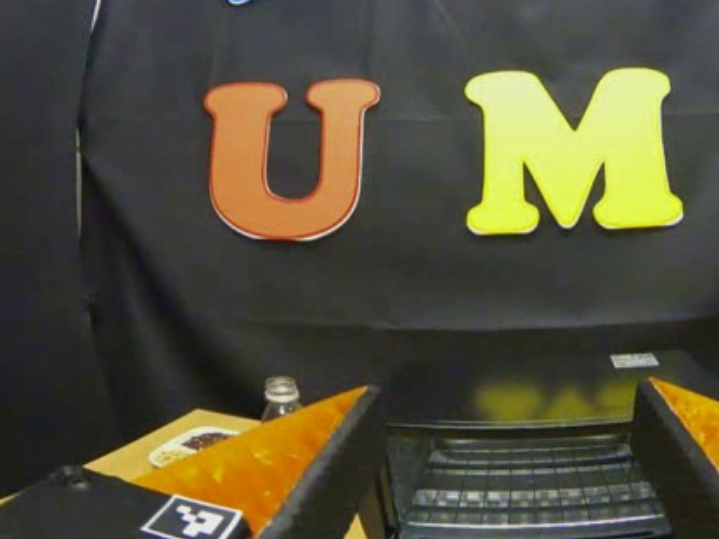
Of the two, the spot at (558,30) and the spot at (271,453), the farther is the spot at (558,30).
In this image, the depth of the spot at (134,203) is roughly 935 millimetres.
From the lens, the spot at (127,137) is about 922 millimetres away.
